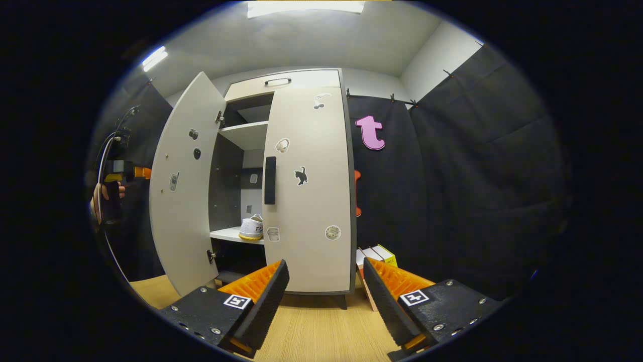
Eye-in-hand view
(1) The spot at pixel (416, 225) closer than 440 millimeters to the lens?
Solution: No
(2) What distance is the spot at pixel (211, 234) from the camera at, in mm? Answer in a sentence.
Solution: The distance from the camera to the spot at pixel (211, 234) is 466 millimeters.
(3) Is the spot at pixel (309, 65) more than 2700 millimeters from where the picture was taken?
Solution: No
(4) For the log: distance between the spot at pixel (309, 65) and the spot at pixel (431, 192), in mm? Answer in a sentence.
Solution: In the real scene, the spot at pixel (309, 65) and the spot at pixel (431, 192) are separated by 2138 millimeters, point to point.
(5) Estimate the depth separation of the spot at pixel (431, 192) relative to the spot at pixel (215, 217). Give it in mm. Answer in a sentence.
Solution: Seen from the camera, the spot at pixel (431, 192) lies further off than the spot at pixel (215, 217) by about 318 millimeters.
